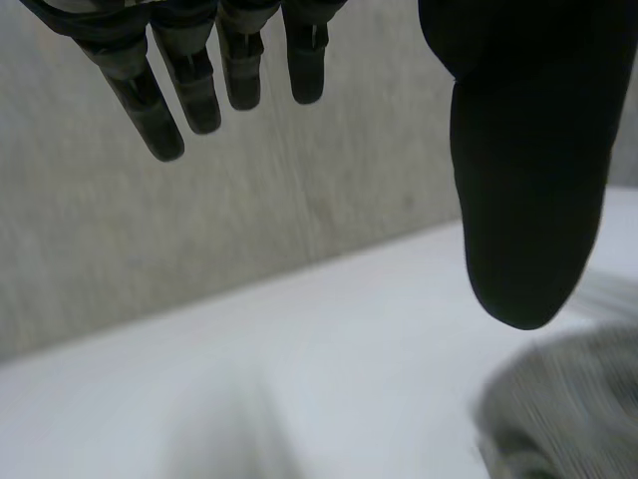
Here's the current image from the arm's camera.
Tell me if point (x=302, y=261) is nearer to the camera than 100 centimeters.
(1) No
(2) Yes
(2) Yes

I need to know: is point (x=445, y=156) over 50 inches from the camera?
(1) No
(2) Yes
(1) No

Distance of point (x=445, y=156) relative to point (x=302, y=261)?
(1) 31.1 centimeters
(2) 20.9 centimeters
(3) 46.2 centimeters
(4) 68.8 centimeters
(1) 31.1 centimeters

